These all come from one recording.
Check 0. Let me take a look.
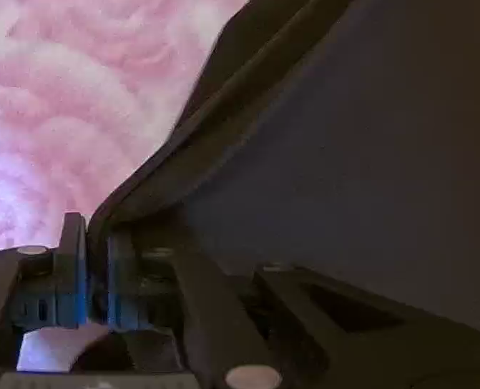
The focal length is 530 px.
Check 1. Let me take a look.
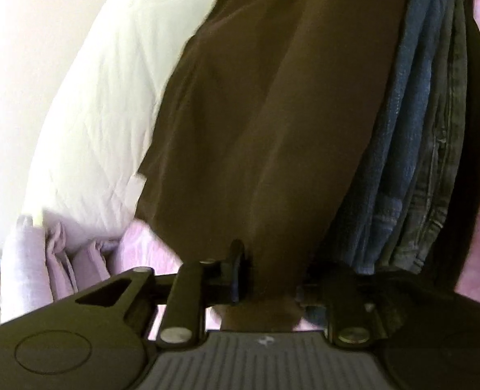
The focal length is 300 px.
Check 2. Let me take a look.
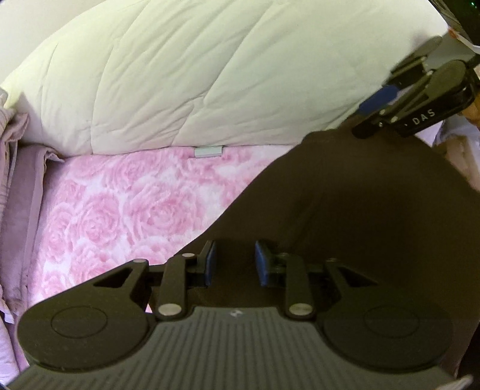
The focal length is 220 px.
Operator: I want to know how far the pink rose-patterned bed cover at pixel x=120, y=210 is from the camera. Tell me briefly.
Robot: Depth: 354 millimeters.
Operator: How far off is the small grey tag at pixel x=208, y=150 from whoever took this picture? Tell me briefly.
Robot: Roughly 358 millimeters.
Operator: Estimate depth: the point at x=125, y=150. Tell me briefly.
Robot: Looks like 381 millimeters.
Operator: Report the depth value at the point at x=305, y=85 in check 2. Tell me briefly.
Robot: Estimated at 217 millimeters.
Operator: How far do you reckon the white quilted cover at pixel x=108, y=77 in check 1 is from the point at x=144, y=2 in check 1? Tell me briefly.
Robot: Roughly 120 millimeters in a straight line.
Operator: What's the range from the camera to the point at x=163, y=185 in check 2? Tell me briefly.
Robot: Depth: 358 millimeters.
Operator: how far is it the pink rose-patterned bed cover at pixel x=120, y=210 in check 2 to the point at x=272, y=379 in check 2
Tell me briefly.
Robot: About 381 millimeters, straight-line.
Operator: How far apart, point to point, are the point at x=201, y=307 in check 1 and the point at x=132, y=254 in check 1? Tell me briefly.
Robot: Around 601 millimeters.
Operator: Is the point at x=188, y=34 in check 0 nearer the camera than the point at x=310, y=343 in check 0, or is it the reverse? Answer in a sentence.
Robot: The point at x=310, y=343 in check 0 is in front.
